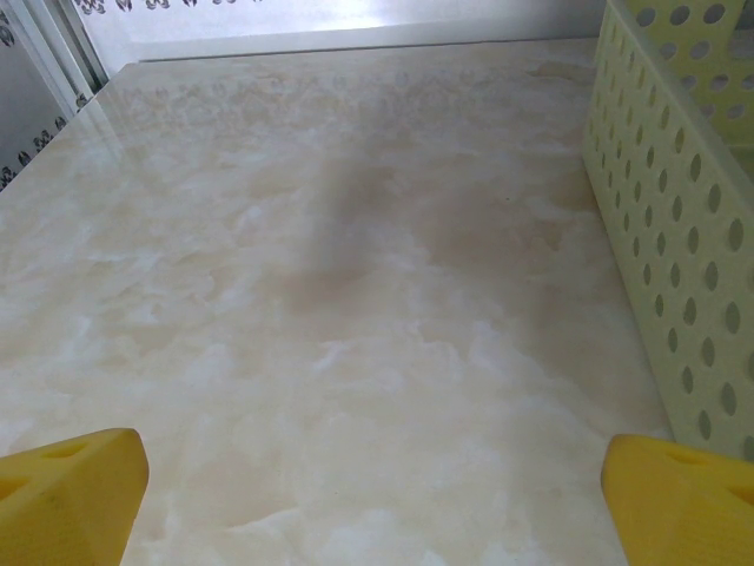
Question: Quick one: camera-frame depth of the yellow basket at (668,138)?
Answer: approximately 14.5 cm

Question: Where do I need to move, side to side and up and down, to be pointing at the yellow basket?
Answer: right 9.3 cm / up 5.0 cm

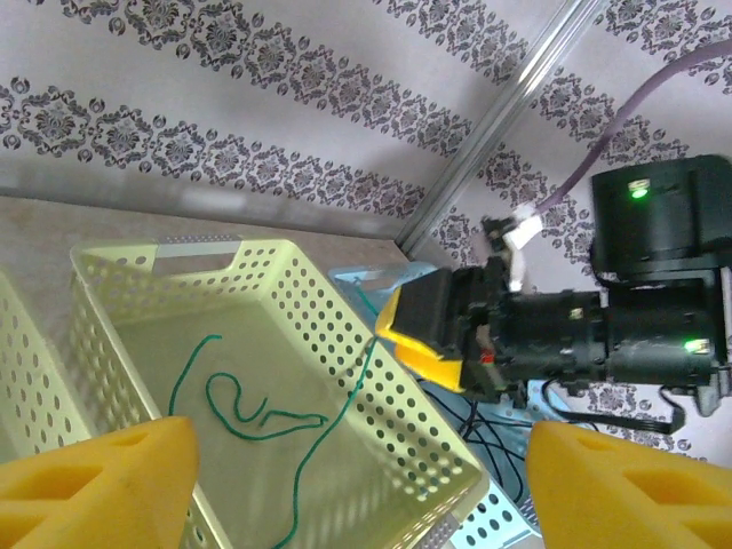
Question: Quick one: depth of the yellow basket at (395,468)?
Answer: approximately 39.9 cm

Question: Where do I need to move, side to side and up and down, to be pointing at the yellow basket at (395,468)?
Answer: right 3.0 cm / down 25.5 cm

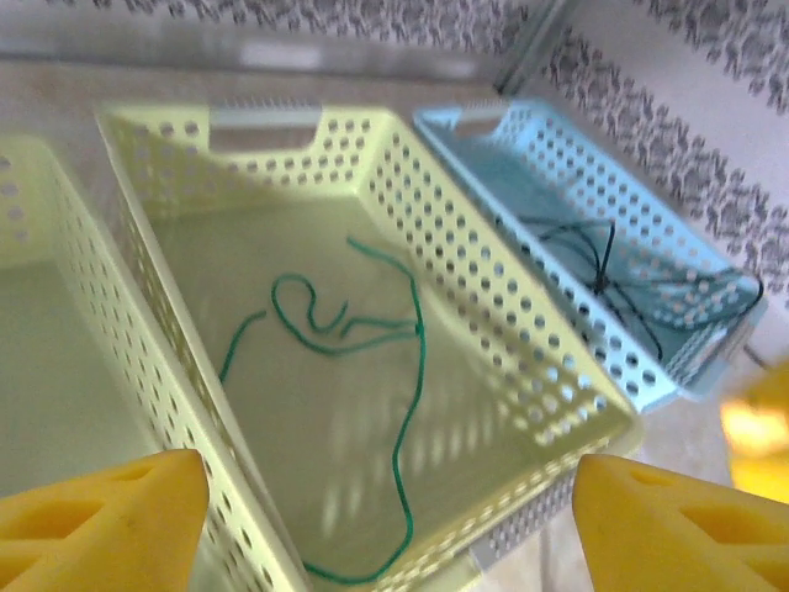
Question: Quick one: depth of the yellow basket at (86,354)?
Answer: approximately 25.7 cm

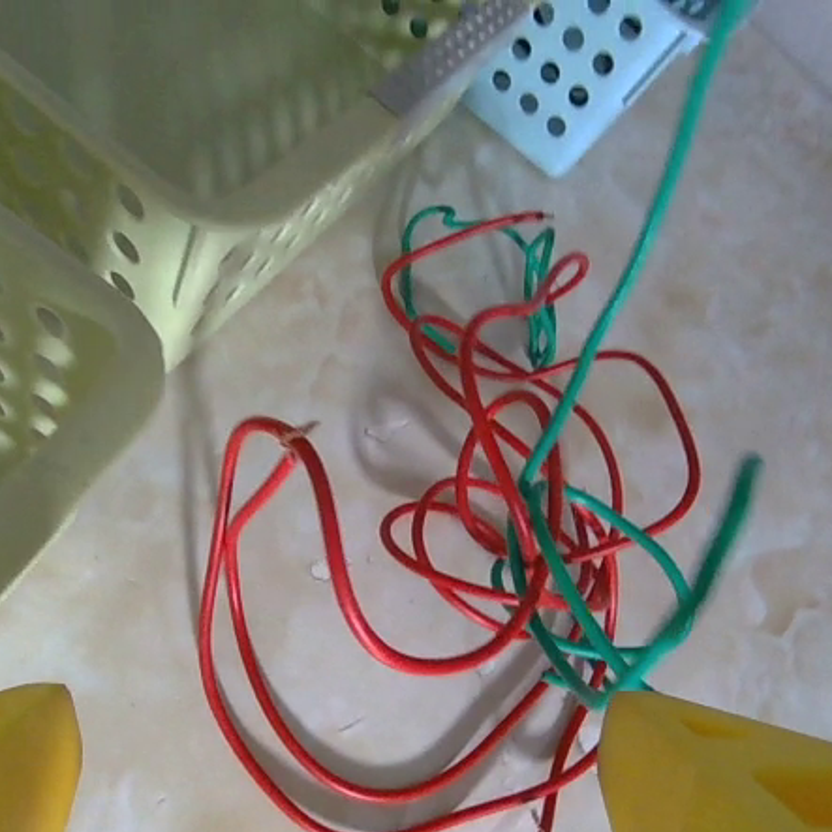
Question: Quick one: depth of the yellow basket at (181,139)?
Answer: approximately 25.6 cm

